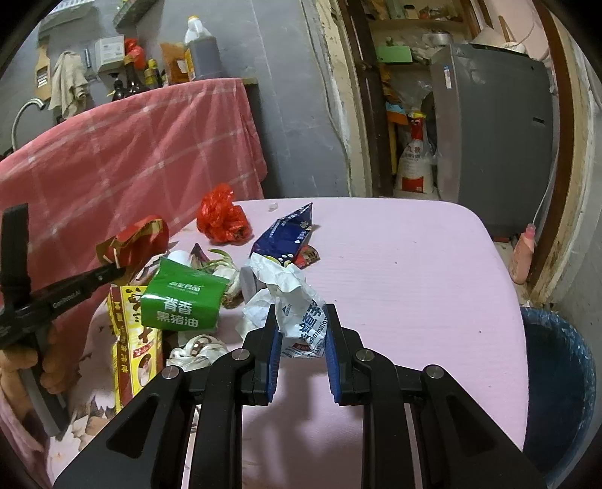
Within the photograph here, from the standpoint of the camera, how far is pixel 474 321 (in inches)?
4.75

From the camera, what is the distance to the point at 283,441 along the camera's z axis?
0.092 meters

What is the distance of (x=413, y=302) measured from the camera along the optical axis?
151 mm

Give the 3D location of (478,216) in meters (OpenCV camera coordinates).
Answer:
(0.783, -0.151, 0.775)

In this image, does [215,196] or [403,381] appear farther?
[215,196]

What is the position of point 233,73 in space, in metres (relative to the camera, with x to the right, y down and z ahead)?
(-0.186, -0.506, 0.500)

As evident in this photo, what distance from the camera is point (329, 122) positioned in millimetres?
514

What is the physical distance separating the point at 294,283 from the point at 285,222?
0.139 meters

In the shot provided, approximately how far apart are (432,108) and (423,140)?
8.59 inches

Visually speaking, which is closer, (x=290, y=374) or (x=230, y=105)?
(x=290, y=374)

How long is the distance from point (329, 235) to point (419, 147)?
129.6 cm

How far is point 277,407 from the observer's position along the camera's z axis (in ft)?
0.363

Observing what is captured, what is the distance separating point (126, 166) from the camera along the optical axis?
26.2 centimetres

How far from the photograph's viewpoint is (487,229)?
786 millimetres

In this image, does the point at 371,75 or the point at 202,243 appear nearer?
the point at 202,243

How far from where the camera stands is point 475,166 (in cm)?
66.5

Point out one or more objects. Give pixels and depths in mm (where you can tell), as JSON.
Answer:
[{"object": "blue bin", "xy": [557, 376]}, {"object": "pink table", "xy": [414, 282], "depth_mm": 167}]

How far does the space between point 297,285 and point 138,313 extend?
0.159 metres
